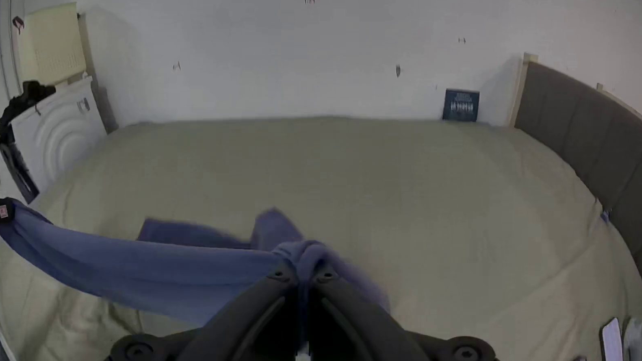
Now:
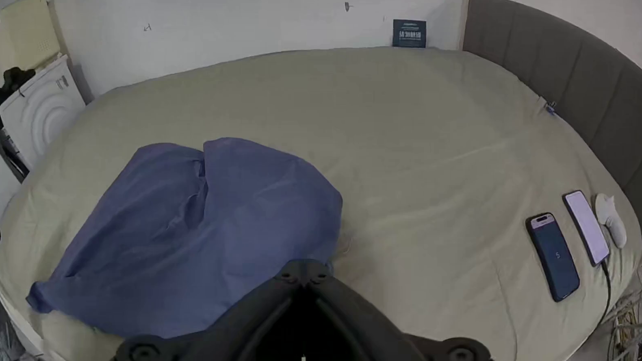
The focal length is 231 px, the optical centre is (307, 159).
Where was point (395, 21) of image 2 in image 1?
[448, 91]
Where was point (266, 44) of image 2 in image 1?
[304, 104]
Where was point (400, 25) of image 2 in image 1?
[452, 95]
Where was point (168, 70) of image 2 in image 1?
[195, 114]
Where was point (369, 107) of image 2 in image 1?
[425, 227]
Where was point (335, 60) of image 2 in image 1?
[381, 139]
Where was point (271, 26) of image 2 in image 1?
[312, 85]
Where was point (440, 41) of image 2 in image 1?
[492, 115]
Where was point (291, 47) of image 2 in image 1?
[332, 110]
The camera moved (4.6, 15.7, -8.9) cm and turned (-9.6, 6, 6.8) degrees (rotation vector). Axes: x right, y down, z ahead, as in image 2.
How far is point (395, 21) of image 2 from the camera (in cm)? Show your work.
Same point in image 1: (448, 91)
Lens distortion: too large to triangulate
Estimated depth ≈ 90.5 cm
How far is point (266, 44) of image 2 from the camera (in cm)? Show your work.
Same point in image 1: (304, 104)
Lens distortion: too large to triangulate
Estimated depth ≈ 97.2 cm
